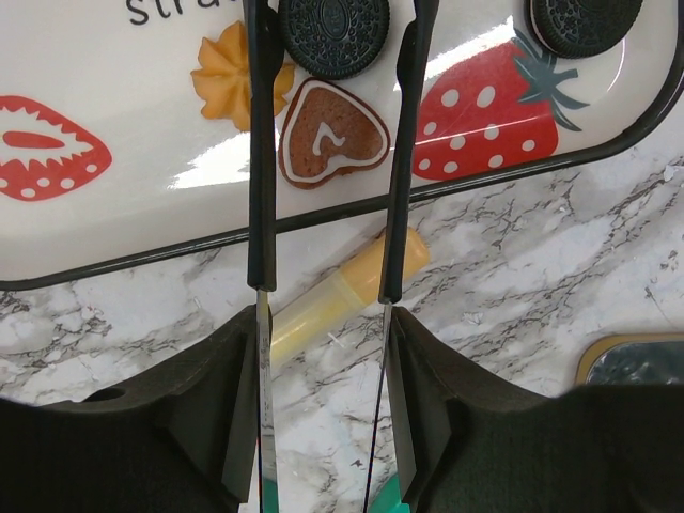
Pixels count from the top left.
Quick one: left or right to back the gripper off from the orange flower cookie at column 221, row 80?
(1) right (2) left
Answer: (1) right
Which horizontal direction in the frame leads the orange flower cookie at column 221, row 80 to the black round cookie at column 578, row 29?
(1) right (2) left
Answer: (1) right
In the camera view, which way is the black round cookie at column 578, row 29 from the brown heart cookie at column 333, row 136: left or right?
(1) right (2) left
Answer: (1) right
Looking at the frame, which way is the black round cookie at column 578, row 29 from the brown heart cookie at column 333, row 136, up or down?
(1) up (2) down
Answer: (1) up
Would the gripper's fingertips pass the orange flower cookie at column 221, row 80 on a forward move of 20cm?
(1) No (2) Yes
Answer: (2) Yes
